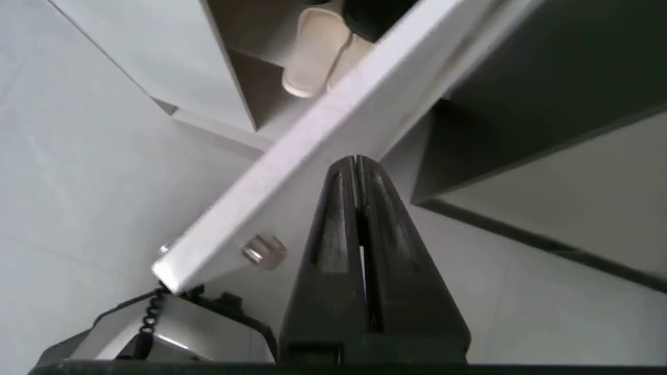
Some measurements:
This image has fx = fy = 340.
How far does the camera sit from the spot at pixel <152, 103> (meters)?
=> 0.872 m
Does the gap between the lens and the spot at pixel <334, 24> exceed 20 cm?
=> yes
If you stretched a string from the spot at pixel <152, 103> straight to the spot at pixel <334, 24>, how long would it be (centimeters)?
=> 56.5 cm
